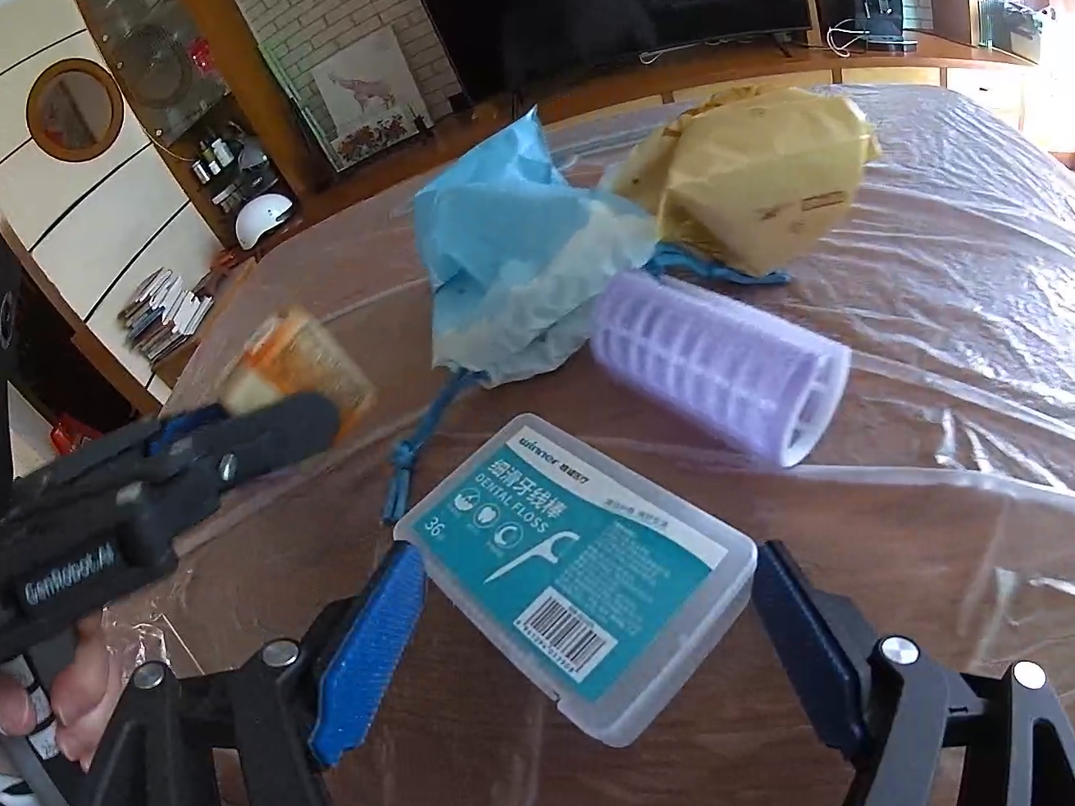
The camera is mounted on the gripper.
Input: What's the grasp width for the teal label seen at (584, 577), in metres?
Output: 0.044 metres
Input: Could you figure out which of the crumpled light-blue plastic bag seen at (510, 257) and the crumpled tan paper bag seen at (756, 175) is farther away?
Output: the crumpled light-blue plastic bag
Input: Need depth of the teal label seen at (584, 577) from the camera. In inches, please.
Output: 4.3 inches
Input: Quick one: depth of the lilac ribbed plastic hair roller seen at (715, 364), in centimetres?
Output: 12.6 centimetres
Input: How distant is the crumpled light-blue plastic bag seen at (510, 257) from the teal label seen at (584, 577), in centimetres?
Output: 11.1 centimetres
